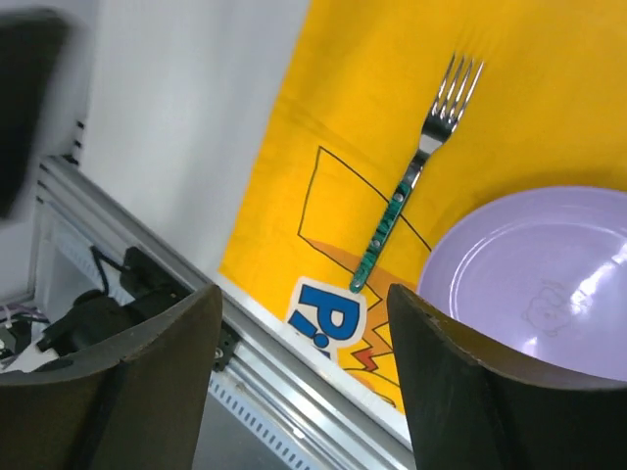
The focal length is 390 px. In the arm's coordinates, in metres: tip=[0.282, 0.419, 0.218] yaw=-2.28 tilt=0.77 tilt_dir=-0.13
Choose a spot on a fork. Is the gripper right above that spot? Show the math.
Fork: at (445, 115)
Spot straight below the gripper: (419, 211)
Offset right in the image ≈ 0.015 m
Offset up in the image ≈ 0.078 m
Image right, in the arm's axes = (cos(yaw), sin(yaw)) = (cos(-2.28), sin(-2.28)) = (-0.651, -0.759)
Image up, in the arm's axes = (-sin(yaw), cos(yaw)) = (0.759, -0.651)
Move = offset right × image right + offset up × image up = 0.015 × (-0.651, -0.759) + 0.078 × (0.759, -0.651) = (0.049, -0.062) m
New position = tip + move = (0.282, 0.419) + (0.049, -0.062) = (0.331, 0.357) m
Distance to move = √(0.049² + (-0.062)²) = 0.079 m
Lined up (within 0.02 m)? 0.079 ≥ 0.02, so no
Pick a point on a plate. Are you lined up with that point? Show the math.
Plate: at (530, 271)
Spot straight below the gripper: (419, 211)
Offset right in the image ≈ 0.087 m
Offset up in the image ≈ -0.037 m
Image right, in the arm's axes = (cos(yaw), sin(yaw)) = (cos(-2.28), sin(-2.28)) = (-0.651, -0.759)
Image up, in the arm's axes = (-sin(yaw), cos(yaw)) = (0.759, -0.651)
Move = offset right × image right + offset up × image up = 0.087 × (-0.651, -0.759) + (-0.037) × (0.759, -0.651) = (-0.085, -0.042) m
New position = tip + move = (0.282, 0.419) + (-0.085, -0.042) = (0.197, 0.377) m
Distance to move = √((-0.085)² + (-0.042)²) = 0.095 m
Lined up (within 0.02 m)? 0.095 ≥ 0.02, so no
